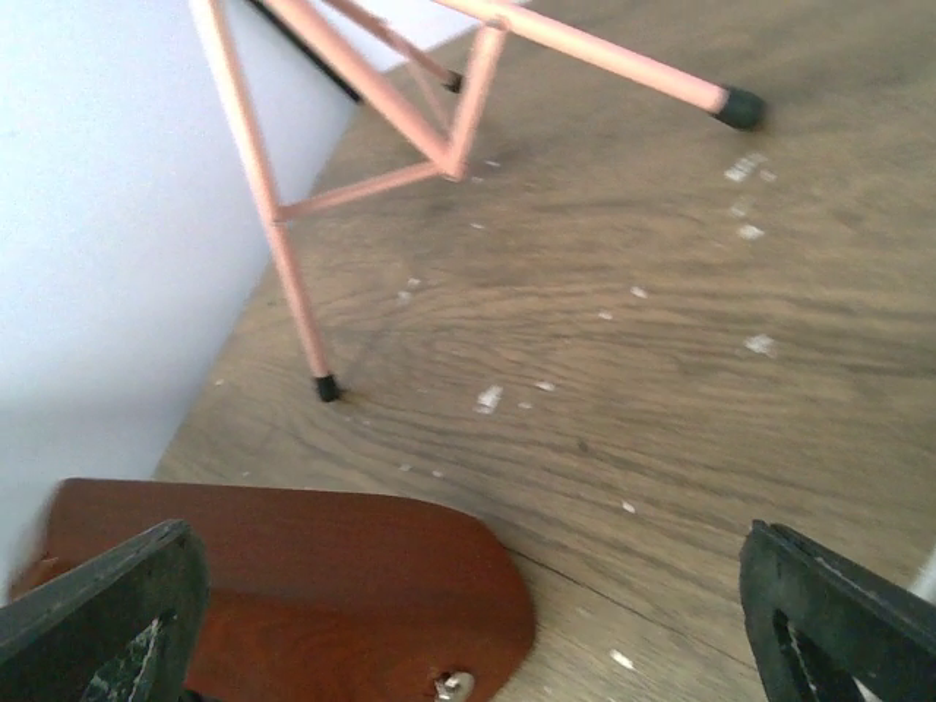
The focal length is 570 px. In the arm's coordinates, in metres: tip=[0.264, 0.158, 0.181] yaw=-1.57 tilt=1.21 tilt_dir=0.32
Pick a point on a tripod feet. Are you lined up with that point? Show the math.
Tripod feet: at (742, 113)
Going straight down, the gripper lands at: (784, 682)
Gap right in the image ≈ 0.069 m (measured in the arm's xy plane; from this camera angle, the point appears left of the landing spot)
Gap up in the image ≈ 0.266 m
Image right, in the arm's axes = (cos(yaw), sin(yaw)) = (cos(-1.57), sin(-1.57)) = (0.001, -1.000)
Image up, in the arm's axes = (-sin(yaw), cos(yaw)) = (1.000, 0.001)
Move = gap right · image right + gap up · image up = 0.069 · (0.001, -1.000) + 0.266 · (1.000, 0.001) = (0.266, -0.069) m
Target = tip + move = (0.264, 0.158) + (0.266, -0.069) = (0.530, 0.089) m
Distance to move = √(0.266² + (-0.069)²) = 0.275 m
Lined up (within 0.02 m)? 0.275 ≥ 0.02, so no
